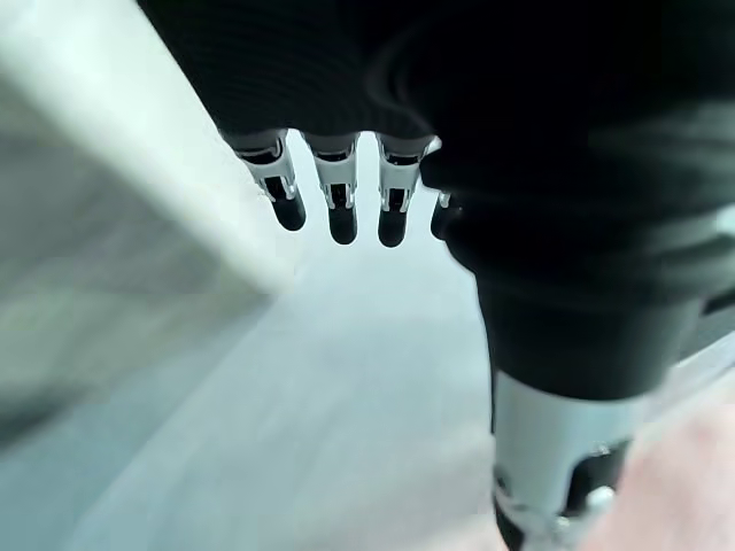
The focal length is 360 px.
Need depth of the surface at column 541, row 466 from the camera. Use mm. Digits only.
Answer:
89
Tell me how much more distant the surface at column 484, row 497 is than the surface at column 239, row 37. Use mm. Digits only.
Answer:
172
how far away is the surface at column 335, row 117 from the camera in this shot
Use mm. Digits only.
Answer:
75
